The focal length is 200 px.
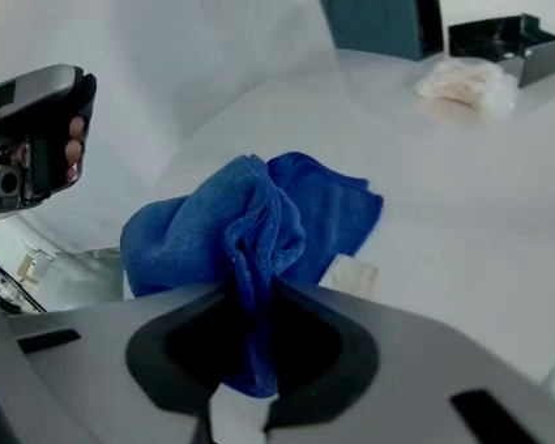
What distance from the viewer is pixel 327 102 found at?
225 millimetres

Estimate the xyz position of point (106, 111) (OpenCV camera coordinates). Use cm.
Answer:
(-61.0, -37.0, 47.9)

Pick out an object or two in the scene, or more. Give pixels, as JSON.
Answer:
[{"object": "pale crumpled wad", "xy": [466, 85]}, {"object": "teal box", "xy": [379, 7]}, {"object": "white tag", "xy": [349, 274]}, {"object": "cloth", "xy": [243, 213]}, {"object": "black tray", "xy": [511, 46]}]

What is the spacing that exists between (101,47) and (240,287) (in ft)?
2.450

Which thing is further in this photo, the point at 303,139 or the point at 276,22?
the point at 276,22

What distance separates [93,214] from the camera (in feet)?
3.531

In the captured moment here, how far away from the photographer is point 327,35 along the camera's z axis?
331mm

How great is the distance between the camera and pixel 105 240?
1.405 metres

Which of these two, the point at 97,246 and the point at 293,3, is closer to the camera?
the point at 293,3

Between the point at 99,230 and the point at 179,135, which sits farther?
the point at 99,230

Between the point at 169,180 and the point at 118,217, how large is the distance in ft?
3.801

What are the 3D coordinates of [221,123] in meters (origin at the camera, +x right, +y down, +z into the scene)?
(-0.103, -0.181, 0.324)

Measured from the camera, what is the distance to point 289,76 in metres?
0.335

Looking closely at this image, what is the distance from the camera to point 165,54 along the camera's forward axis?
35.4 centimetres

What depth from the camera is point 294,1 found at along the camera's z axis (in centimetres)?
26.9

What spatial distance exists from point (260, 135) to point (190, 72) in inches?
15.15

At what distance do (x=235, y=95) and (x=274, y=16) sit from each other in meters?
0.234

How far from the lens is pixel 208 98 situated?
473 mm
